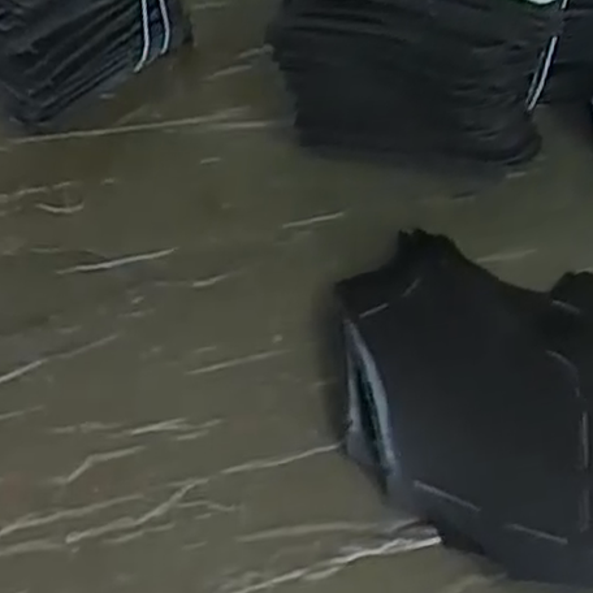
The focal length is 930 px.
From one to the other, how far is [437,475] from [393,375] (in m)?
0.041

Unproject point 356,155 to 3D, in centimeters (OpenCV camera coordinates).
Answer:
(2.9, -6.8, 44.7)

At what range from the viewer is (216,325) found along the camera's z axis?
38.3cm

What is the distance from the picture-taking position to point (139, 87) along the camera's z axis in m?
0.479

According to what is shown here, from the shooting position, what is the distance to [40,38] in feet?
1.336

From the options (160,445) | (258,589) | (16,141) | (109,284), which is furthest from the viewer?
(16,141)

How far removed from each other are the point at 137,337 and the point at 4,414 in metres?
0.061

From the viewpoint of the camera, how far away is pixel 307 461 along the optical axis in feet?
1.142

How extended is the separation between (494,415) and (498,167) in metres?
0.142

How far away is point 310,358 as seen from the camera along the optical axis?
1.235ft

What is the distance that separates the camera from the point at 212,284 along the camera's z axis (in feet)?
1.305

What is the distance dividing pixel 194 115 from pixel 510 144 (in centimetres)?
15.5

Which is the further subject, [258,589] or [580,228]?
[580,228]

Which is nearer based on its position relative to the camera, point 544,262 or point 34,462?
point 34,462

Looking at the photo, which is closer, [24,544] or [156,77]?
[24,544]

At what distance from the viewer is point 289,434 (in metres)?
0.354

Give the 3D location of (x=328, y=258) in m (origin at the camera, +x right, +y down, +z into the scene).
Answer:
(0.014, -0.017, 0.418)

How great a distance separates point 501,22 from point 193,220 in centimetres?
15.8

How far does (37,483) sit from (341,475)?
4.34 inches

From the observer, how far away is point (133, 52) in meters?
0.467

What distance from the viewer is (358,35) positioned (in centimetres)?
41.1

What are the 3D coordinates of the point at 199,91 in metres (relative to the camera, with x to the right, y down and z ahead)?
(-0.049, -0.104, 0.471)

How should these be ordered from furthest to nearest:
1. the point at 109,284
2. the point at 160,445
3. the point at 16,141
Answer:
the point at 16,141
the point at 109,284
the point at 160,445
